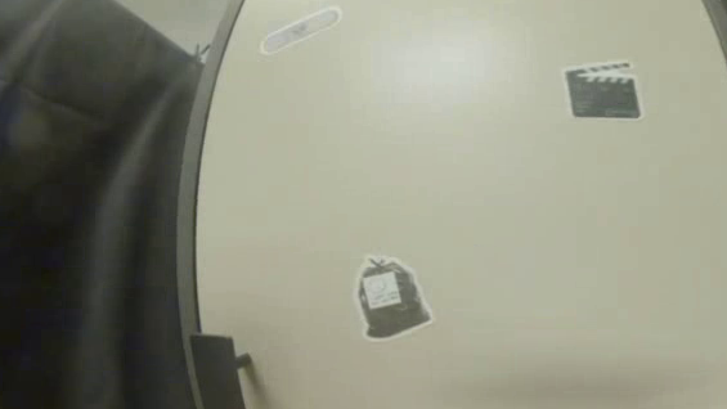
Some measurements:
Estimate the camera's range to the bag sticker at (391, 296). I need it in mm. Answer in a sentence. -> The bag sticker at (391, 296) lies at roughly 205 millimetres from the camera.
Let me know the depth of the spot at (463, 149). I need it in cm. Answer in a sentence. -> In camera coordinates, the spot at (463, 149) has a depth of 21.0 centimetres.
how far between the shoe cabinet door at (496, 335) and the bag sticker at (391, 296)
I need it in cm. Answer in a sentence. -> The shoe cabinet door at (496, 335) and the bag sticker at (391, 296) sit about 5.6 centimetres from each other.
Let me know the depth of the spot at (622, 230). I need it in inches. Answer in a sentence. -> Looking through the camera, the spot at (622, 230) is about 7.1 inches away.
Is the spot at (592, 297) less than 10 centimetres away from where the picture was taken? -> No
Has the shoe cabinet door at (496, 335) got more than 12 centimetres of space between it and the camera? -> Yes
